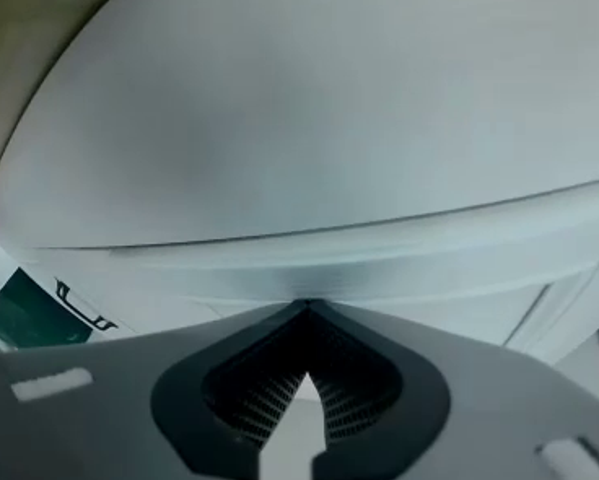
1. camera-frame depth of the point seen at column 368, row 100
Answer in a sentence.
Looking through the camera, the point seen at column 368, row 100 is about 53 mm away.
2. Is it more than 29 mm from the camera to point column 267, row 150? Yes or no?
yes
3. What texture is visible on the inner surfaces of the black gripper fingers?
Rows of small ridges
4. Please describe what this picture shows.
A dark gripper with ridged inner surfaces is seen close to a pale, white-grey surface, with a dark curved handle and a dark green area at the left.
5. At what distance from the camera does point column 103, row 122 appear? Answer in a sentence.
Judging by eye, point column 103, row 122 is 79 mm from the camera.
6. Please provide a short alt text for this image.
A wrist-camera view of a gripper close to pale furniture-like surfaces.
